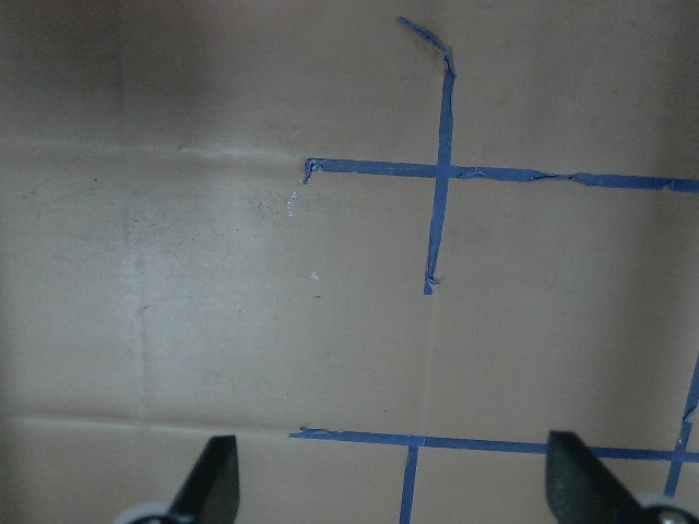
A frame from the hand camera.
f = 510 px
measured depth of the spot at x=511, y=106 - 38.7 cm
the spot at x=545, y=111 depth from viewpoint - 38.7 cm
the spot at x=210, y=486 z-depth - 11.9 cm
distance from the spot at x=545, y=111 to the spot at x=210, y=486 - 36.4 cm
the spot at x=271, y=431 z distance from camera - 46.1 cm
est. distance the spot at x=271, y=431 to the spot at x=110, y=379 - 15.0 cm
